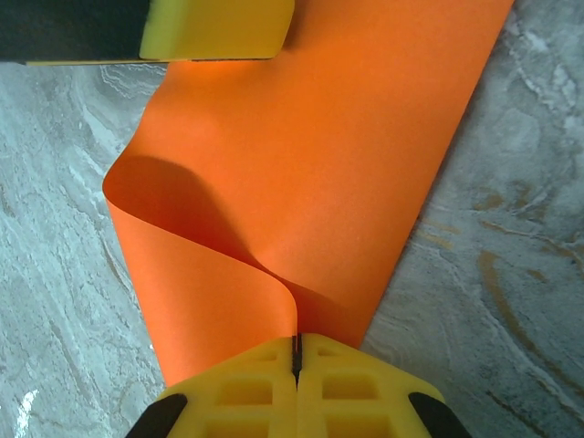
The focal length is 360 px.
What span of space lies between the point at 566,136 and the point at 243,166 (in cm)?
7.3

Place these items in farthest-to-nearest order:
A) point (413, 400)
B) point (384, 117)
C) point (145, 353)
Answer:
point (145, 353)
point (384, 117)
point (413, 400)

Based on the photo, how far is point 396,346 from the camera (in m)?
0.084

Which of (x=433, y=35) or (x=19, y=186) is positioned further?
(x=19, y=186)

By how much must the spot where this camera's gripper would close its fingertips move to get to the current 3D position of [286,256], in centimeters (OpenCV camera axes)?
(-0.3, -2.6, 0.1)

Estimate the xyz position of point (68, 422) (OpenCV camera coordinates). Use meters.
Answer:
(-0.103, 0.093, 0.162)

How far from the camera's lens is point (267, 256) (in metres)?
0.097

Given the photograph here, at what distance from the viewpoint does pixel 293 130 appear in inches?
3.62

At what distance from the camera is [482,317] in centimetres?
7.5

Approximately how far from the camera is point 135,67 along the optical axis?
12.8 cm

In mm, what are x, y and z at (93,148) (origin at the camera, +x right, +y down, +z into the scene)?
(-81, -29, 143)

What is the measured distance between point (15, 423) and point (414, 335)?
0.223m

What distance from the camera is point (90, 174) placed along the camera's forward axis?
0.473 feet

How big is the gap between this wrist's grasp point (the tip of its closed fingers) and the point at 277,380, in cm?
2.6

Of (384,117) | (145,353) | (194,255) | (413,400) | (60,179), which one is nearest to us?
(413,400)

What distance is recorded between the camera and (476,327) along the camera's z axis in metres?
0.076

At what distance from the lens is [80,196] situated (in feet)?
0.488

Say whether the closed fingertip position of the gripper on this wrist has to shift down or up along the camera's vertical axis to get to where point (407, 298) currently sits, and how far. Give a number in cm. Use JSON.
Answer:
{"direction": "up", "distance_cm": 1.7}

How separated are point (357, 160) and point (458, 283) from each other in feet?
0.116

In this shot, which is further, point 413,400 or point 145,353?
point 145,353

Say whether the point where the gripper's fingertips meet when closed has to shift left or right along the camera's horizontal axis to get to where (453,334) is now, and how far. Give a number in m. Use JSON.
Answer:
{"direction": "right", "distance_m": 0.034}

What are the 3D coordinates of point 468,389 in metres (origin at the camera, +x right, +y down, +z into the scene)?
(0.038, 0.037, 0.077)

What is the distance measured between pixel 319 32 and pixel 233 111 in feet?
0.102

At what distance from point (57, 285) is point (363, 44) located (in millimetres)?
164

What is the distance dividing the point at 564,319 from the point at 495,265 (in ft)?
0.049

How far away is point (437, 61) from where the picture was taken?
0.245ft
